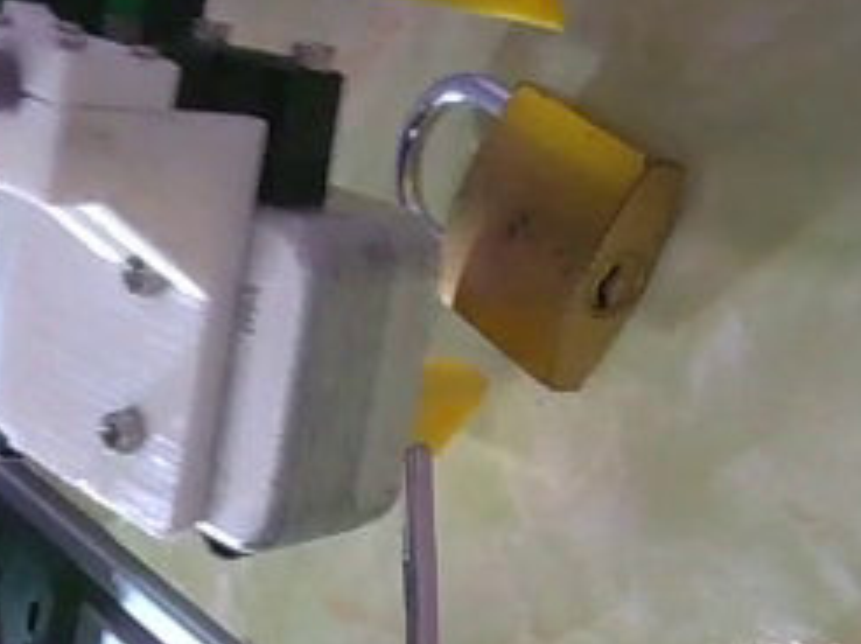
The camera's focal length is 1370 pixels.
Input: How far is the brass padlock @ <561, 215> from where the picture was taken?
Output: approx. 246 mm
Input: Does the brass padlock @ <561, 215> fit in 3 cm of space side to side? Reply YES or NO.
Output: NO
